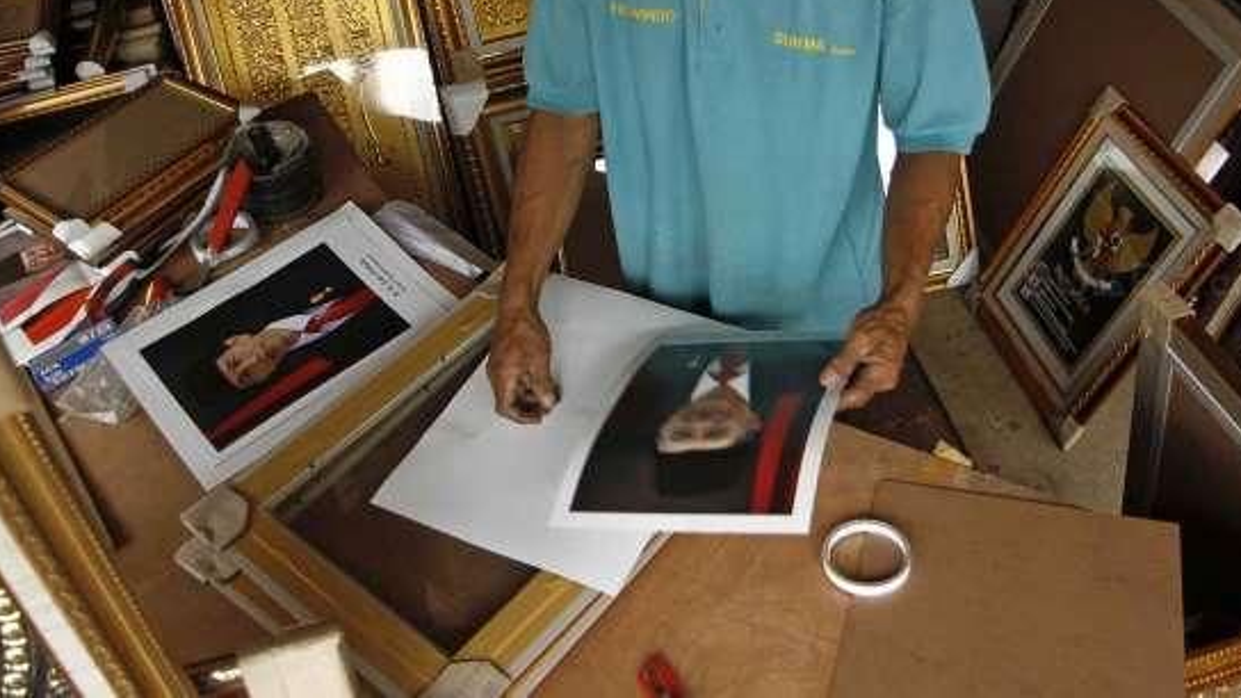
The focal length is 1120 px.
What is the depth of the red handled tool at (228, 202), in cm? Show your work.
Opposite edges: (244, 160), (214, 257)
Real size across the line of sight ≈ 14.5 cm
Apparent size = √((244 − 214)² + (257 − 160)²) = 102 px
Distance = focal length × real size ÷ apparent size = 1120 × 14.5 ÷ 102 = 159.2 cm
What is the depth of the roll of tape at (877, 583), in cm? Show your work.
Opposite edges: (820, 557), (912, 557)
Real size across the line of sight ≈ 8.4 cm
Apparent size = 912 − 820 = 92 px
Distance = focal length × real size ÷ apparent size = 1120 × 8.4 ÷ 92 = 102.3 cm
